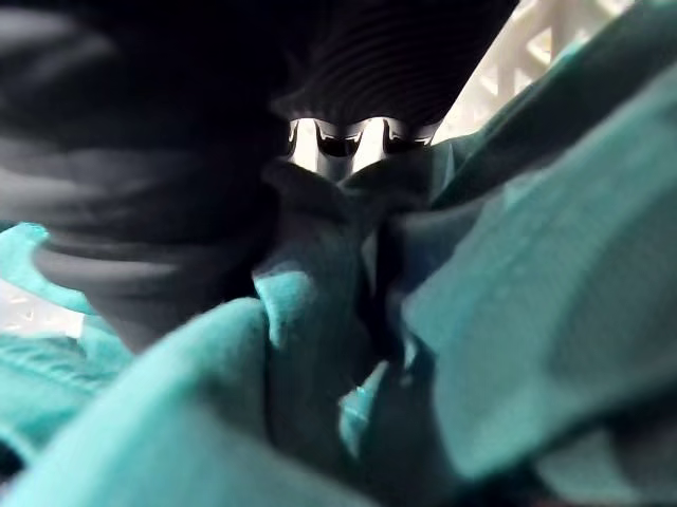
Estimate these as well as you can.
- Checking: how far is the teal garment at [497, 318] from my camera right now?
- about 4.6 cm
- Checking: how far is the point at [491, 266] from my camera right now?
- about 4.8 cm
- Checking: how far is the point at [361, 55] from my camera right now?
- about 6.9 cm
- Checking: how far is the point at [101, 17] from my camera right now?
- about 2.8 cm
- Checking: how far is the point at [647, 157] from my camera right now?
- about 3.8 cm
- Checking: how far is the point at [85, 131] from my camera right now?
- about 3.4 cm
